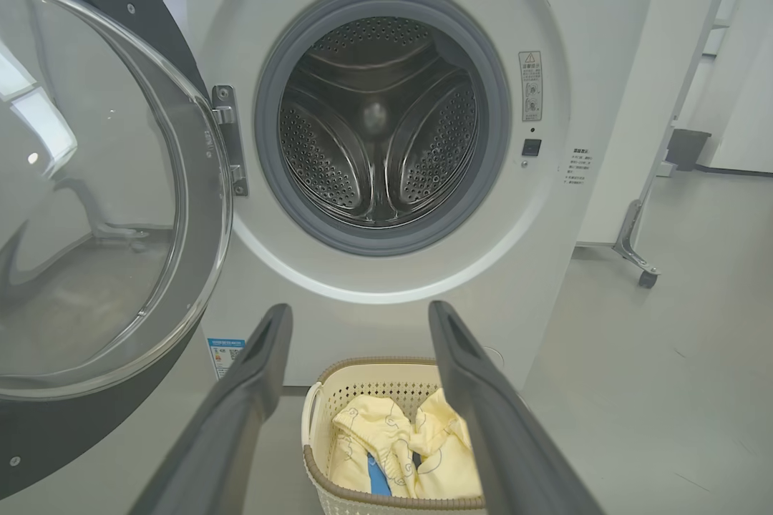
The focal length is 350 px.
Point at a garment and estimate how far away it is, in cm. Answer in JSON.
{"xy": [373, 424], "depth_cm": 51.9}
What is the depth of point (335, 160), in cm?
51.9
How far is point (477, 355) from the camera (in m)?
0.085
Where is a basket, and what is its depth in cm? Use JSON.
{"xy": [396, 378], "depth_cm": 56.9}
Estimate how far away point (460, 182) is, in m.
0.502
